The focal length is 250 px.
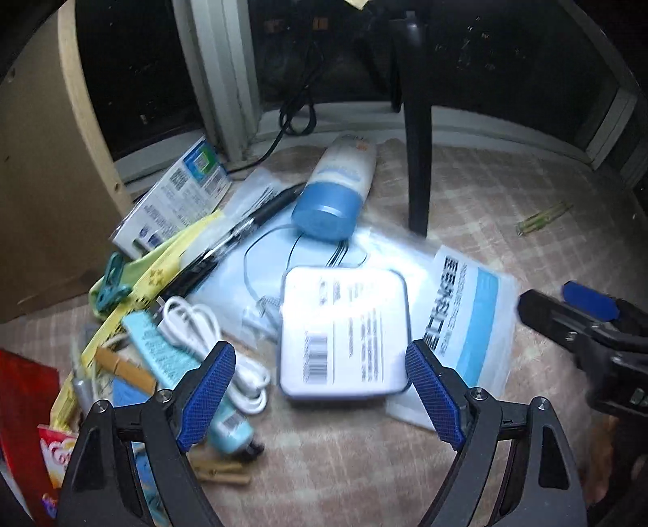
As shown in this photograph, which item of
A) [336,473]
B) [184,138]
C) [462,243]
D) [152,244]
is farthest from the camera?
[184,138]

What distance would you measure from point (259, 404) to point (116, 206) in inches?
7.03

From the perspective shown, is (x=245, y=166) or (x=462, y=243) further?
(x=245, y=166)

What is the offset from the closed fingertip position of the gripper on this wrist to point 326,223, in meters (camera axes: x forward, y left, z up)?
(0.040, -0.004, 0.069)

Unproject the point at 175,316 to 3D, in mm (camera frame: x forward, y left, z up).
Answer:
(140, 95, -28)

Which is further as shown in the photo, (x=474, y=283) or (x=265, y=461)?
(x=474, y=283)

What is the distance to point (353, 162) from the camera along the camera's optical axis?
7.60 inches

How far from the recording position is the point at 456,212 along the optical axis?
0.685ft

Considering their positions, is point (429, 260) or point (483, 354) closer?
point (483, 354)

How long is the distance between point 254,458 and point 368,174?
22.5cm

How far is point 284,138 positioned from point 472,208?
0.215m

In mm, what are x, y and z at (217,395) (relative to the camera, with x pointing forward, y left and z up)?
(87, 43, -50)

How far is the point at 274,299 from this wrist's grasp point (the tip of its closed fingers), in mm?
47

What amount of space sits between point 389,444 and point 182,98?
370mm

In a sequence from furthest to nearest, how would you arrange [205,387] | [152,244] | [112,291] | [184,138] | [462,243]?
[184,138]
[462,243]
[152,244]
[112,291]
[205,387]

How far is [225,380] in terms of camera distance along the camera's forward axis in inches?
3.80

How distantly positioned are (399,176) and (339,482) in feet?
0.851

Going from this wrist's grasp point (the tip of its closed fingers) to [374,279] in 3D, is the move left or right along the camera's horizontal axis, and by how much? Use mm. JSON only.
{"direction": "right", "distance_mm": 29}

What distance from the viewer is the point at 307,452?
120 millimetres

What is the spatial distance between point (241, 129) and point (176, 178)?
109 millimetres

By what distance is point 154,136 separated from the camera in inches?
8.73

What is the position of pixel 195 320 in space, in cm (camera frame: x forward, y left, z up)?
(14.1, 7.9, -3.0)

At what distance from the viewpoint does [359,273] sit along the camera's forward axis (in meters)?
0.136

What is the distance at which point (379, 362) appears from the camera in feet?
0.377

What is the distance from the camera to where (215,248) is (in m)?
0.173

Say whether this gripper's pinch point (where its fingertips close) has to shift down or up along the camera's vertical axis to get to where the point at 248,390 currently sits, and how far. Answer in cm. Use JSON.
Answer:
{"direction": "down", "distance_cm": 3.2}

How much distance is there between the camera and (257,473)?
0.112 metres
